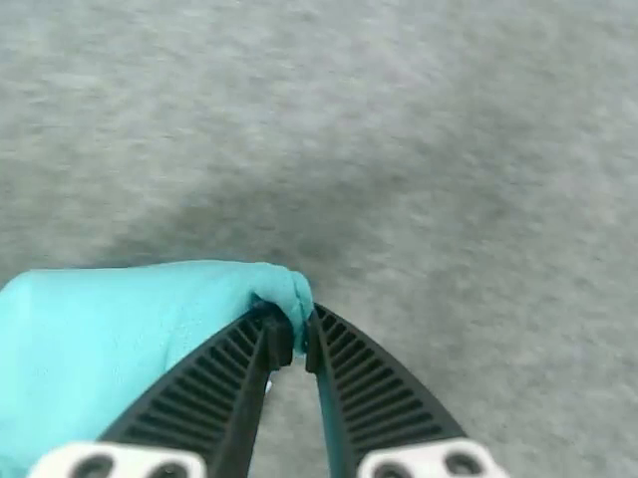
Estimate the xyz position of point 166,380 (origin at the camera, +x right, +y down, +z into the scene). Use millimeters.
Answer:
(-34, 30, 95)

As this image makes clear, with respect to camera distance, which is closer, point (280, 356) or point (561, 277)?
point (280, 356)

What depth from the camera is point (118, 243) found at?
11.19 inches

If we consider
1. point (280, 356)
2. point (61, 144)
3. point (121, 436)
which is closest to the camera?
point (121, 436)

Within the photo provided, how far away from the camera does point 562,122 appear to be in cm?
32.1

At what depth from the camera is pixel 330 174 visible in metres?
0.302

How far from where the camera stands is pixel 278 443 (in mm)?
287

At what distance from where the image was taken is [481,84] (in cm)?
31.7

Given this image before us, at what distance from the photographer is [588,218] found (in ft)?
1.047

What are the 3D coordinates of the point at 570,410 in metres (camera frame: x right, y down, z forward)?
(0.166, 0.118, 0.310)

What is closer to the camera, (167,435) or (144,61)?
(167,435)

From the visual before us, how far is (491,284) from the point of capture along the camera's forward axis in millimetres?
309

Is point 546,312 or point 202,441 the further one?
point 546,312

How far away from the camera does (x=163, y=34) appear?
297mm

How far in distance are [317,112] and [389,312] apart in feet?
0.470

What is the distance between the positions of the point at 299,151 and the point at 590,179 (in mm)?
207

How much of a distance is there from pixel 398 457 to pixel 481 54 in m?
0.311

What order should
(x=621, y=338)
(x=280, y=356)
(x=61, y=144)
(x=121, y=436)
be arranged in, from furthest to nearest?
(x=621, y=338), (x=61, y=144), (x=280, y=356), (x=121, y=436)

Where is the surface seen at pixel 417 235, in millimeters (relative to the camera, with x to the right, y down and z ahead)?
(60, -3, 305)

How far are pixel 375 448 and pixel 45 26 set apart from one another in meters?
0.333

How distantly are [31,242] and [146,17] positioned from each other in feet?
0.531

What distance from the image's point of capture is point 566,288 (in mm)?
315

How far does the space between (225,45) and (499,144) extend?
199mm
